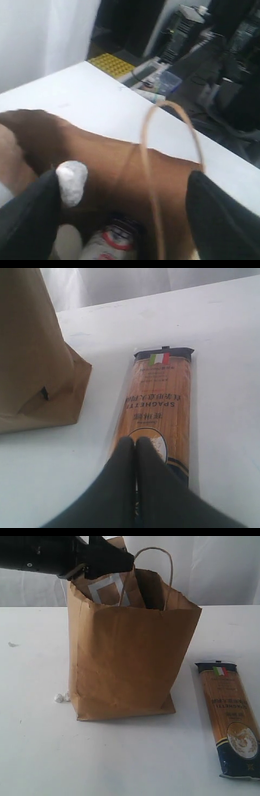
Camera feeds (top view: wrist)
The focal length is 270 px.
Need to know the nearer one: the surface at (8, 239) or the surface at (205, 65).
the surface at (8, 239)
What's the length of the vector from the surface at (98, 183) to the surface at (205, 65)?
approximately 285.8 cm
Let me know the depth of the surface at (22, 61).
approximately 68.4 cm
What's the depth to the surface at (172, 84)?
approximately 216.4 cm
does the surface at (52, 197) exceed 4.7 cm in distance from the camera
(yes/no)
yes
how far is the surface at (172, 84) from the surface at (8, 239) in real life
approximately 216.5 cm
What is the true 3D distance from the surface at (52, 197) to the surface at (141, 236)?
approximately 21.6 cm
